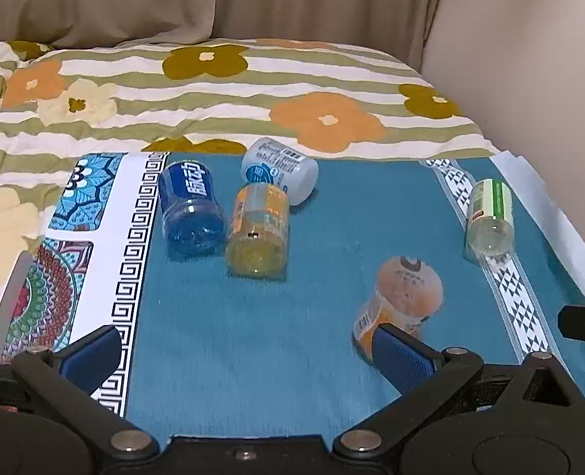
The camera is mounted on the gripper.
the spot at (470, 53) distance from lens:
1.166 m
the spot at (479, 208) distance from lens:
0.434 m
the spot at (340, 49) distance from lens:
1.300 m
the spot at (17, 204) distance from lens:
0.645 m
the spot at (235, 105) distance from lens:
0.949 m
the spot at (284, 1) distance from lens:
1.312 m
